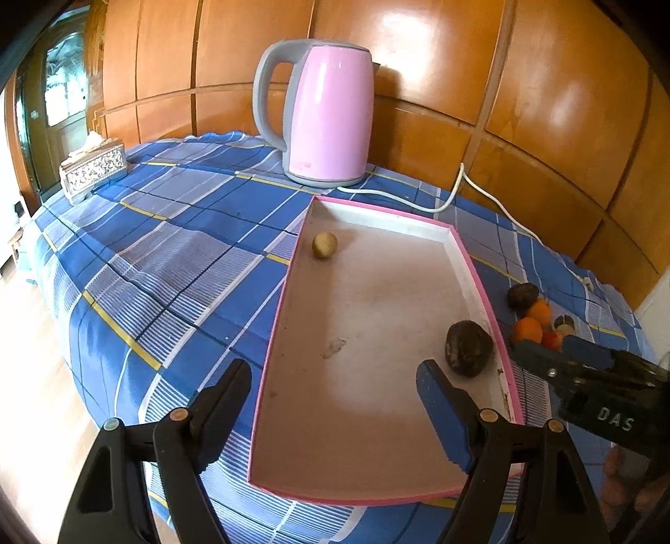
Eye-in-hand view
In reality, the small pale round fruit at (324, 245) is 1 inch wide.
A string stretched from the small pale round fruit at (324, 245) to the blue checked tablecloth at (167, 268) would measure 7 inches.
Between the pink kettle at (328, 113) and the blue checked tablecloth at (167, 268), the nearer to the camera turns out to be the blue checked tablecloth.
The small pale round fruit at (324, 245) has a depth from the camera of 10 inches.
